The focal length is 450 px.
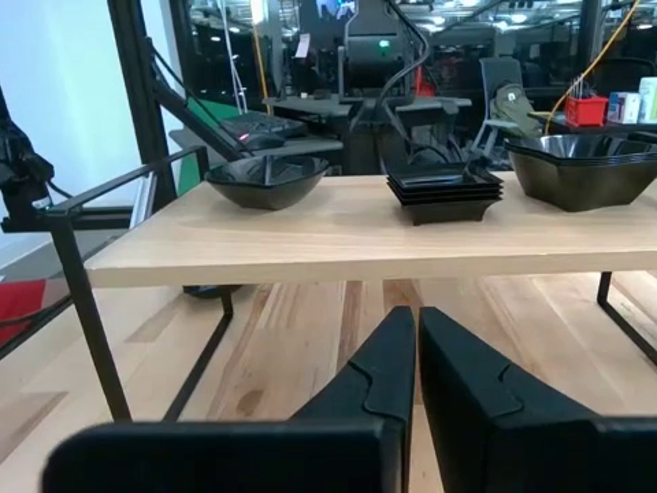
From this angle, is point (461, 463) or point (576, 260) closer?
point (461, 463)

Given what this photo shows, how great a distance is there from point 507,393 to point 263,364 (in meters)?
0.374

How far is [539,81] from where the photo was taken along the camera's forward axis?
3347 millimetres

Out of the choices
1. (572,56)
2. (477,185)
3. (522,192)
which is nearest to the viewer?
(477,185)

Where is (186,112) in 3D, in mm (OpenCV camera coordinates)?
(-231, -220, 754)

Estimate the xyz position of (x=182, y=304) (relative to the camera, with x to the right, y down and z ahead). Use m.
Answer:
(-0.169, 0.068, 0.536)

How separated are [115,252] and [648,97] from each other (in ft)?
11.130

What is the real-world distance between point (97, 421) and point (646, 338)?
478mm

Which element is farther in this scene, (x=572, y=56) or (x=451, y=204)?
(x=572, y=56)

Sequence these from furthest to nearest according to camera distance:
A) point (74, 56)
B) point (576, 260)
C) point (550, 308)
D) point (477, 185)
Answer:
point (74, 56) > point (550, 308) > point (477, 185) > point (576, 260)

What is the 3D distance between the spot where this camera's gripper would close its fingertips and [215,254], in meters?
0.171

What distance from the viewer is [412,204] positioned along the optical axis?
26.6 centimetres

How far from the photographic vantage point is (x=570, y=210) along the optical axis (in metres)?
0.285

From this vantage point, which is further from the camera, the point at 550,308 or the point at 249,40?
the point at 249,40

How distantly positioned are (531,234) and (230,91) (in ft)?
11.129

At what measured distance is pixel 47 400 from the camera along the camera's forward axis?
1.296 ft

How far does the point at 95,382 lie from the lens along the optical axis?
0.412 m

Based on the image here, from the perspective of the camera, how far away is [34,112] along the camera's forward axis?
2.623 meters

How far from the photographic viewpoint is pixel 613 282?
48.2 cm

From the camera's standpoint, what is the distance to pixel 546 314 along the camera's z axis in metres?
0.437

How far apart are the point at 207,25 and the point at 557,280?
10.937 feet

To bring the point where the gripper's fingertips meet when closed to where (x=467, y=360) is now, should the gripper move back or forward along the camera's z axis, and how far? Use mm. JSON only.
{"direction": "back", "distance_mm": 35}

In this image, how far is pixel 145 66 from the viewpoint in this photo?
0.699 metres

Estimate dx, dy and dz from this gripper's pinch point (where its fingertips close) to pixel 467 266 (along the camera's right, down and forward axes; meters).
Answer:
(0.052, -0.008, 0.121)

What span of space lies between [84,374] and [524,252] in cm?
39.8

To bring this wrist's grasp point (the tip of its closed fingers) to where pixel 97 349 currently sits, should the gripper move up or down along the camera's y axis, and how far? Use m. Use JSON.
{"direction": "down", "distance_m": 0.037}

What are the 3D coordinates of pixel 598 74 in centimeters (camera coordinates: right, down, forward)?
(208.3, -132.9, 321.8)
